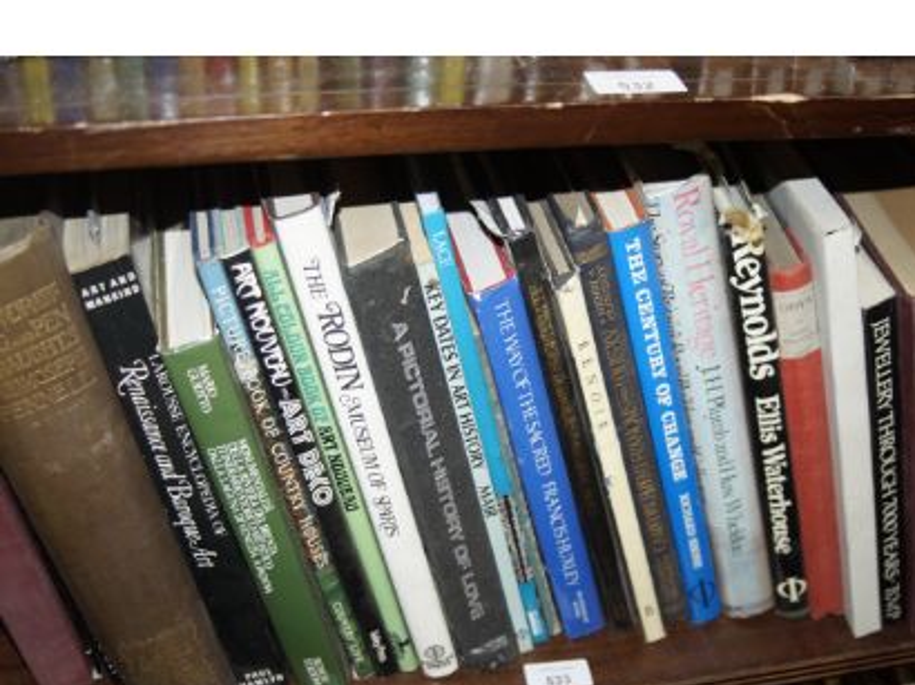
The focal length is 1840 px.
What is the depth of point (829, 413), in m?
1.238
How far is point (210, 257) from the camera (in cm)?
111.4
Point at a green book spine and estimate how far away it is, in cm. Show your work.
Pixel: (333, 447)
Edge pixels: (262, 246), (409, 670)
Size in pixels = sqrt((409 - 262)**2 + (670 - 246)**2) = 449 px
True size ~ 28.8 cm
Distance from the camera = focal length * true size / size in pixels = 1840 * 28.8 / 449 = 118.0 cm
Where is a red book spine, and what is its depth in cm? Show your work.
Pixel: (806, 433)
Edge pixels: (793, 268), (829, 612)
Size in pixels = sqrt((829 - 793)**2 + (612 - 268)**2) = 346 px
True size ~ 23.4 cm
Distance from the camera = focal length * true size / size in pixels = 1840 * 23.4 / 346 = 124.4 cm
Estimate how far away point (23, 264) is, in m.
1.067
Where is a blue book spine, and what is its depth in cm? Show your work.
Pixel: (476, 391)
Edge pixels: (431, 213), (543, 641)
Size in pixels = sqrt((543 - 431)**2 + (641 - 213)**2) = 442 px
True size ~ 27.9 cm
Distance from the camera = focal length * true size / size in pixels = 1840 * 27.9 / 442 = 116.1 cm
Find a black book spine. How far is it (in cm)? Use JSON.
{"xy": [181, 471], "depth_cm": 119.0}
